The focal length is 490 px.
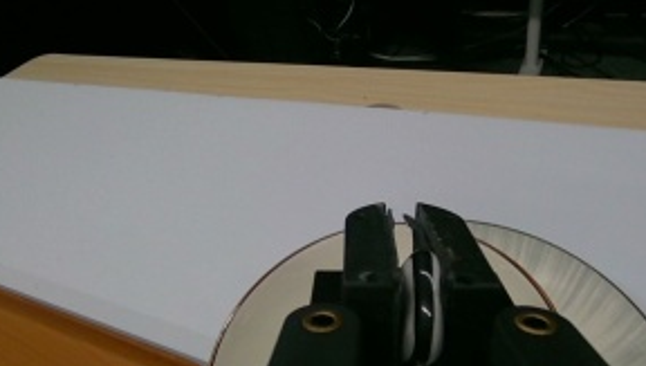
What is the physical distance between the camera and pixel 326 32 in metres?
1.705

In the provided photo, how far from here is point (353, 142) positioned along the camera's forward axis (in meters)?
0.365

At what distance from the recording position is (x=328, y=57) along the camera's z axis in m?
1.760

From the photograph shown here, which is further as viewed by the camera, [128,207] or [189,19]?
[189,19]

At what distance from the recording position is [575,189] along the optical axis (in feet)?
0.922

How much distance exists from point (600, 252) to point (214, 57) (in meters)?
1.525

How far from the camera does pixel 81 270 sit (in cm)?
32.5

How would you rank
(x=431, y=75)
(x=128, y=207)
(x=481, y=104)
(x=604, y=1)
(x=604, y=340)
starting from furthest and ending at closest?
(x=604, y=1) > (x=431, y=75) > (x=481, y=104) > (x=128, y=207) > (x=604, y=340)

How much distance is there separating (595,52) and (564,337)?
1.933 metres

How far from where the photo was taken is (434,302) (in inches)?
3.21

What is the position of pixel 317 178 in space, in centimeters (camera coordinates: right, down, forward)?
(-0.3, -0.3, 34.3)

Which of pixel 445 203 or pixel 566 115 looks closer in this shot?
pixel 445 203

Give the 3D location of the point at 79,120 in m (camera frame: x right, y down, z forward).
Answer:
(-0.237, -0.061, 0.493)

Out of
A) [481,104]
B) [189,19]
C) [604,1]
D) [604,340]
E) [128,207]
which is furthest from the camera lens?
[604,1]

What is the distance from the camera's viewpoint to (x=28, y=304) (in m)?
0.295

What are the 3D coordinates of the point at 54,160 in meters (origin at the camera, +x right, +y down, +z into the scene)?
(-0.235, -0.019, 0.443)

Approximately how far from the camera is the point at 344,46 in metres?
1.787

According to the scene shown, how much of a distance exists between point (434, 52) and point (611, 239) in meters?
1.618

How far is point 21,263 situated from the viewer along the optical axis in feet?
1.132

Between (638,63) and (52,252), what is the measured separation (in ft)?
5.956

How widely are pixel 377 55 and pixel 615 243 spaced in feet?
5.625

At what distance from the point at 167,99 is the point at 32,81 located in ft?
0.739

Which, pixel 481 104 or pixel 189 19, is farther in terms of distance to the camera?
pixel 189 19
